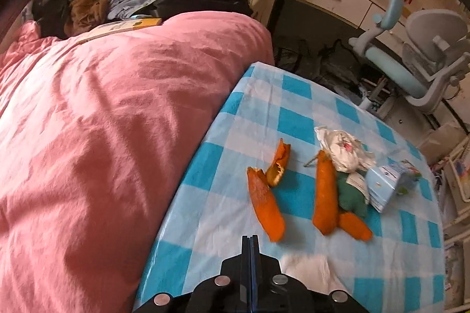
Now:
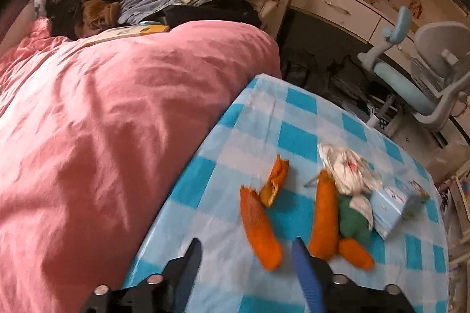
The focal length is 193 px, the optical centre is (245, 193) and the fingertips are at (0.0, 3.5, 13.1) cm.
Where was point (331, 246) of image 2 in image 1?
[332, 219]
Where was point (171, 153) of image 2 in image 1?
[182, 141]
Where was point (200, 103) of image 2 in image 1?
[203, 93]
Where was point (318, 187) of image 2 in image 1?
[317, 166]
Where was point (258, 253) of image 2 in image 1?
[266, 228]
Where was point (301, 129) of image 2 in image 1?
[298, 114]
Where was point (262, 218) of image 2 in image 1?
[268, 196]
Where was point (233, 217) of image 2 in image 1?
[243, 197]
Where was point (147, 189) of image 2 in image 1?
[163, 176]
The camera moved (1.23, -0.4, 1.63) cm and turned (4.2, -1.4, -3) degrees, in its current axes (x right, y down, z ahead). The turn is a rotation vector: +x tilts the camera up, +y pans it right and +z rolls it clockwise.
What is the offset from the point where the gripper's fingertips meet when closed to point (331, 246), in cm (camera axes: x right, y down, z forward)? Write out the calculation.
In image 1: (332, 219)
Lens distortion: too large to triangulate
Depth ~ 15.4 cm
Right of the camera ~ 7.6 cm
Down from the camera ~ 4.7 cm
From the fingertips = (right, down, depth) - fingertips = (7.6, 4.7, 15.4) - (0.0, 3.5, 13.1) = (7.6, 1.2, 2.3) cm
Would closing now pinch that exact spot? no
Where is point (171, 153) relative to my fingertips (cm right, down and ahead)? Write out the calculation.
In image 1: (182, 141)
Lens distortion: small
Corrected for the turn = (182, 141) rotated by (-4.2, 1.4, 3) degrees = (191, 153)
Disparity in x = 191 - 171 = 20 px
Pixels from centre = 191 - 245 = -54 px
Depth = (focal length * move right - pixels from centre * move ahead) / disparity = (193 * 1.23 - (-54) * 1.63) / 20 = (237.39 - (-88.02)) / 20 = 325.41 / 20 = 16.3 cm
Right of the camera ~ -6.6 cm
Down from the camera ~ -3.5 cm
From the fingertips = (right, down, depth) - fingertips = (-6.6, -3.5, 16.3) - (0.0, 3.5, 13.1) = (-6.6, -7.0, 3.2) cm
Would closing now pinch that exact spot? no
